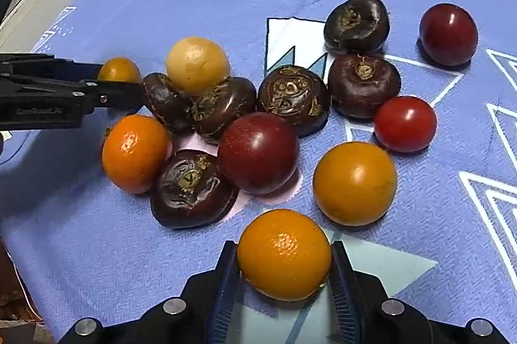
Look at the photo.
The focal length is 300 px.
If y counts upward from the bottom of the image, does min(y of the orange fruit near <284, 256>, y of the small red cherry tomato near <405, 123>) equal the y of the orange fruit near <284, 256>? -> yes
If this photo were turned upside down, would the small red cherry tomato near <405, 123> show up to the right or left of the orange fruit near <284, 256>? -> left
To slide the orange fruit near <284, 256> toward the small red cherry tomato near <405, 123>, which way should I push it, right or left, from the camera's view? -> right
